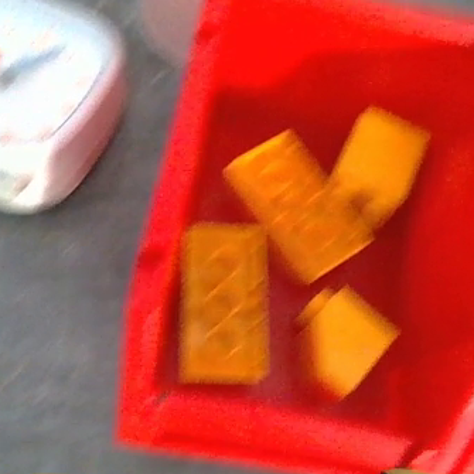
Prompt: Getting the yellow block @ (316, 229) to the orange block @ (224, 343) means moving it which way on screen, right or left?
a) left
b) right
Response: a) left

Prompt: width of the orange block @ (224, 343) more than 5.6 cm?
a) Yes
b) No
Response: b) No

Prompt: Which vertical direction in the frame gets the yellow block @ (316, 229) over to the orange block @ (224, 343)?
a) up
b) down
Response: b) down

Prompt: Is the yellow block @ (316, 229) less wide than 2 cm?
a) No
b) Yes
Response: a) No

